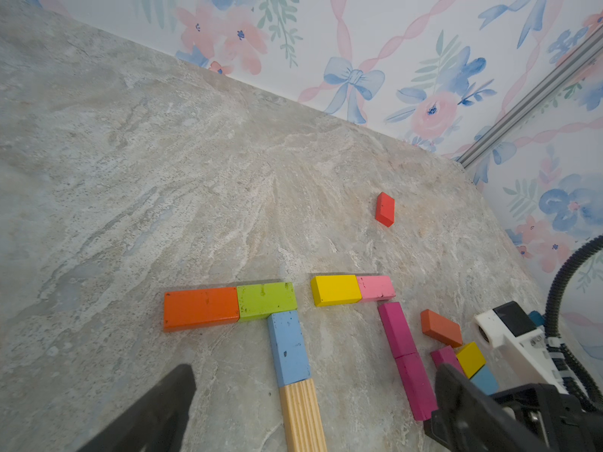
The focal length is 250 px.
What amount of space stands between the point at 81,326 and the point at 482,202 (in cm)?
81.4

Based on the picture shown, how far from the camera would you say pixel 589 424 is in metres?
0.159

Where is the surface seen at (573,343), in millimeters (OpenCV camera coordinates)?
(552, 223, 477)

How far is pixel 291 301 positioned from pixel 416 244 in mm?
270

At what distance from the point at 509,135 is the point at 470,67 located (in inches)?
10.17

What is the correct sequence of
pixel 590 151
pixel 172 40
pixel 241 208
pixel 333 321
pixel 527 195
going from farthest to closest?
pixel 527 195 > pixel 590 151 > pixel 172 40 > pixel 241 208 > pixel 333 321

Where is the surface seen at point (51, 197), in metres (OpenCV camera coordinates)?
(-0.218, -0.023, 0.236)

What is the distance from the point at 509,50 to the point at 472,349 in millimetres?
604

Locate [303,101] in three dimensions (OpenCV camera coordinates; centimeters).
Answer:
(0.6, -24.6, 54.0)

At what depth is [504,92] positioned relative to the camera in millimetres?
618

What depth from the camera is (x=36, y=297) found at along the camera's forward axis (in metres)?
0.196

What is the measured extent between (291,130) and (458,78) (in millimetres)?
433

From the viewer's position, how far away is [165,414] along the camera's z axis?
7.9 centimetres

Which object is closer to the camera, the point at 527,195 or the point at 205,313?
the point at 205,313

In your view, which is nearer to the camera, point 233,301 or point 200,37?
point 233,301

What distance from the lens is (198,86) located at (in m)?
0.403

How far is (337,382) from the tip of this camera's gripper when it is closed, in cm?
18.2

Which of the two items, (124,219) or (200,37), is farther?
(200,37)

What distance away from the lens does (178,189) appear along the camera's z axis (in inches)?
11.45

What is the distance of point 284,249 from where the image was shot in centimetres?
30.6

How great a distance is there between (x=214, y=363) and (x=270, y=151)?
10.94 inches

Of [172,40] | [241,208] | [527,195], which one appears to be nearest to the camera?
[241,208]

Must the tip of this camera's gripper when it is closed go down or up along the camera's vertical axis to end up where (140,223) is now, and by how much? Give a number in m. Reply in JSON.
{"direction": "up", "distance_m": 0.054}

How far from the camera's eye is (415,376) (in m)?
0.272

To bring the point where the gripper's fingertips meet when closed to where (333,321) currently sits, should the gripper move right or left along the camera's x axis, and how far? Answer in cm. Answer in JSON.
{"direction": "right", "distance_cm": 3.1}

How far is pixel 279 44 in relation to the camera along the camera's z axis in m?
0.457

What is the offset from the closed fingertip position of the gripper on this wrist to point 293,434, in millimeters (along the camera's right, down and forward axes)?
(-12, 103, 105)
